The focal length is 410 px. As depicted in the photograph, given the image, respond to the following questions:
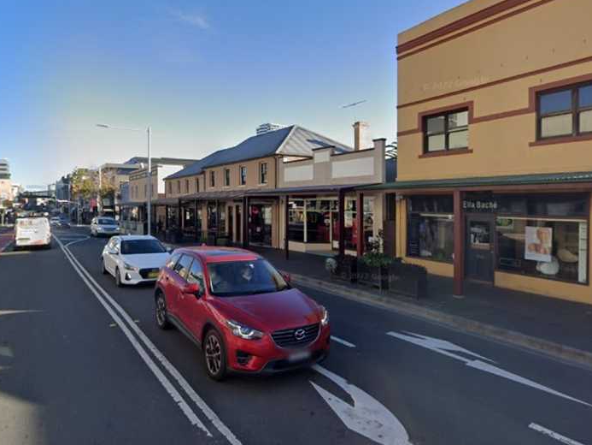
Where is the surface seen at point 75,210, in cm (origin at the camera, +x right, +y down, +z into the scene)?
(-4054, -235, 7412)

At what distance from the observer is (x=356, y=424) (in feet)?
14.6

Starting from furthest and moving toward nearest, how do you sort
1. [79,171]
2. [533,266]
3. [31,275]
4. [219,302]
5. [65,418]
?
[79,171] > [31,275] > [533,266] > [219,302] > [65,418]

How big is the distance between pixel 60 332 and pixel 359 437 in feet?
19.5

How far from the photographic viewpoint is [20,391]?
505 cm

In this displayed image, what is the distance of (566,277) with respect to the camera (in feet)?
33.6

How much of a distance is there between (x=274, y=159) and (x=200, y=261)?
1520 cm

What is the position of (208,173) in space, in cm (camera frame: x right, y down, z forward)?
(-620, -352, 2868)

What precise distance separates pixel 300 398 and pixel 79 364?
3.31 m

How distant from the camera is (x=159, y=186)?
39007mm

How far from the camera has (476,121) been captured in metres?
11.8

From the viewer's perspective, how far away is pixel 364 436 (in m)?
4.21

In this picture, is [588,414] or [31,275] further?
[31,275]

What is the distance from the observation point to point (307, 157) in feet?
70.2

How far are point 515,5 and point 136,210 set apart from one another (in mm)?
43313

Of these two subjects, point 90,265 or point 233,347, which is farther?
point 90,265

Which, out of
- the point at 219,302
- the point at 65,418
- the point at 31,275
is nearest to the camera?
the point at 65,418

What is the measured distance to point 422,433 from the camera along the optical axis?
169 inches

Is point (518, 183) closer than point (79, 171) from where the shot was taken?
Yes

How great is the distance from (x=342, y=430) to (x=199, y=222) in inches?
1099

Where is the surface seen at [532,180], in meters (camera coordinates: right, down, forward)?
(5.10, -0.92, 8.86)

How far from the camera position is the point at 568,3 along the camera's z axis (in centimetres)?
965

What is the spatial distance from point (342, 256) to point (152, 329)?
6495 mm
